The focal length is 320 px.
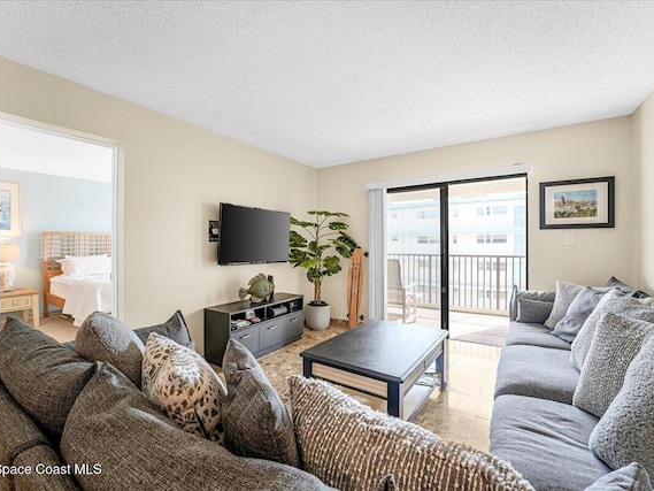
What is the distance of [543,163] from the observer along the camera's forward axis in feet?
11.3

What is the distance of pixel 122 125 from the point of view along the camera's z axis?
2.61 m

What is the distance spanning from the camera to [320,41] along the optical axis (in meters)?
1.88

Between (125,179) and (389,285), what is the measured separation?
3410mm

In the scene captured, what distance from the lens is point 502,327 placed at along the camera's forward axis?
14.9ft

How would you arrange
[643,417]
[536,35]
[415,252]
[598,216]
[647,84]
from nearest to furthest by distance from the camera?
1. [643,417]
2. [536,35]
3. [647,84]
4. [598,216]
5. [415,252]

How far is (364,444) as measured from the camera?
646 mm

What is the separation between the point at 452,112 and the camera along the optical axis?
2933 millimetres

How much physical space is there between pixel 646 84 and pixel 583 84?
0.47 metres

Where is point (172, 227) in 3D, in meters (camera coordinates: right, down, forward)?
(-1.50, -0.18, 3.02)

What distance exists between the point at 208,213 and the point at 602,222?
3.97m

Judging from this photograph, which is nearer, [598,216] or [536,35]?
[536,35]

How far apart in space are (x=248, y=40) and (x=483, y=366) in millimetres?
3424

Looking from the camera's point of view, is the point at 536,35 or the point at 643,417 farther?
the point at 536,35

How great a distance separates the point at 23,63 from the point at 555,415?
369cm

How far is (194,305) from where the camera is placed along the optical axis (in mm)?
3229

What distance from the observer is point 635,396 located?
3.67ft

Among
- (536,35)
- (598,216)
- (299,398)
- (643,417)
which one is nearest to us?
(299,398)

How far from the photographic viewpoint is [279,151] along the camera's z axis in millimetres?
4125

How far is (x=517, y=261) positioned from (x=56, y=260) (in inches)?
279

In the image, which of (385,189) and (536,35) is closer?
(536,35)

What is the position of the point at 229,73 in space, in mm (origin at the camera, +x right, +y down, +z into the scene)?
(-691, -1213, 2206)

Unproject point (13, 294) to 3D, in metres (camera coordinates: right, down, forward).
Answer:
(-3.80, 0.60, 3.68)
